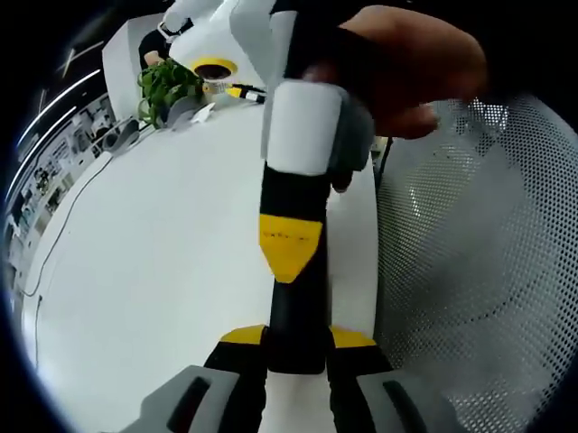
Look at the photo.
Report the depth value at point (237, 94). Approximately 423 millimeters.
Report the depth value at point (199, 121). Approximately 410 millimeters.
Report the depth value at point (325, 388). Approximately 92 millimeters.
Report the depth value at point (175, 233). Approximately 171 millimeters.
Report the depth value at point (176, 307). Approximately 124 millimeters.
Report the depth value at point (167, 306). Approximately 123 millimeters.
